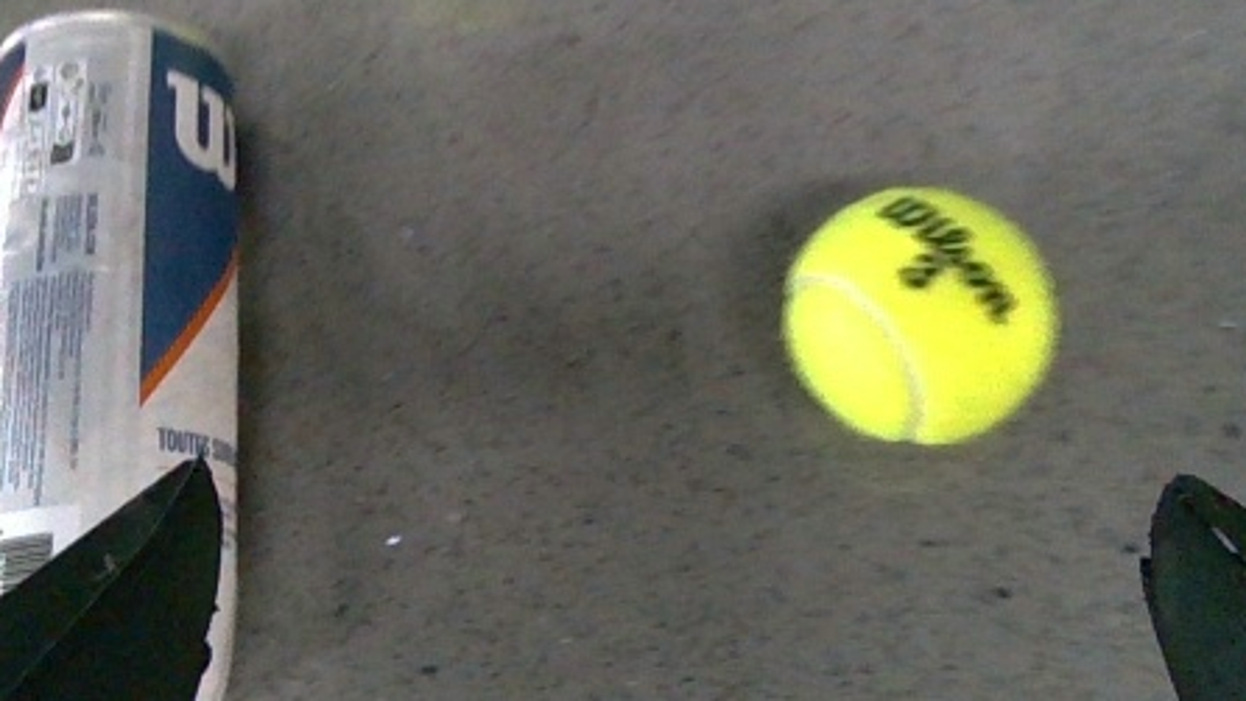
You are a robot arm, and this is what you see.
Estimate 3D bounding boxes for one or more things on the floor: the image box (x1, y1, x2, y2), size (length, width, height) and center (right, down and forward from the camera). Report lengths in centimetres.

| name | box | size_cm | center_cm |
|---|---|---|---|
| yellow tennis ball | [782, 187, 1059, 444] | [6.2, 6.2, 6.4] | [7.7, -0.3, 30.0] |

